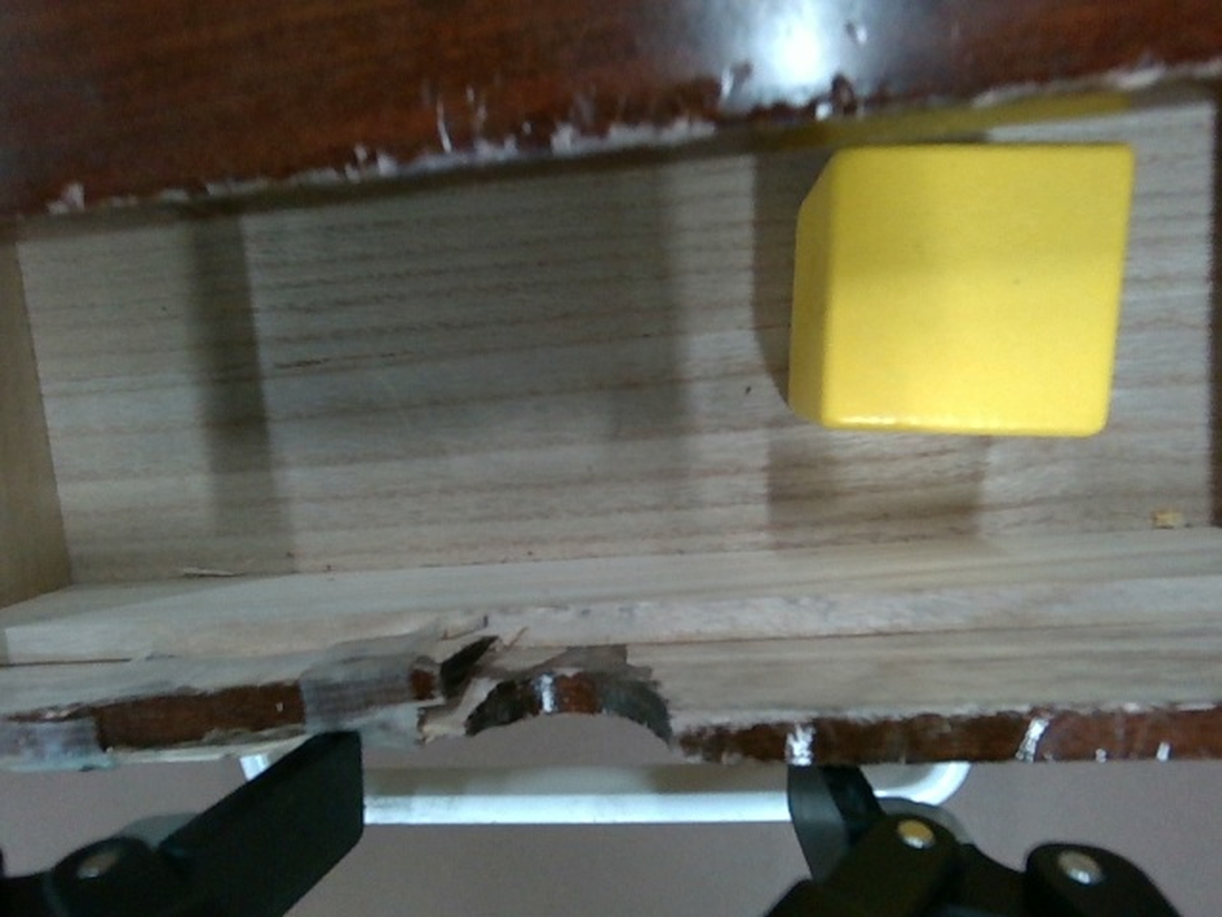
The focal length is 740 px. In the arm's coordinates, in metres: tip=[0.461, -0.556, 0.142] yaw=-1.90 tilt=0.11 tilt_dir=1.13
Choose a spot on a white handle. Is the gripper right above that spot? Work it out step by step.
White handle: pixel (631, 807)
Spot straight below the gripper: (591, 691)
Offset right in the picture ~ 0.012 m
Offset up in the picture ~ -0.026 m
Picture right, in the arm's axes = (cos(yaw), sin(yaw)) = (cos(-1.90), sin(-1.90)) = (-0.323, -0.946)
Picture up, in the arm's axes = (-sin(yaw), cos(yaw)) = (0.946, -0.323)
Move = offset right * picture right + offset up * picture up = 0.012 * (-0.323, -0.946) + (-0.026) * (0.946, -0.323) = (-0.028, -0.003) m
New position = tip + move = (0.461, -0.556) + (-0.028, -0.003) = (0.433, -0.559) m
Length of the move = sqrt((-0.028)**2 + (-0.003)**2) = 0.028 m
Lined up (within 0.02 m)? 0.028 >= 0.02, so no
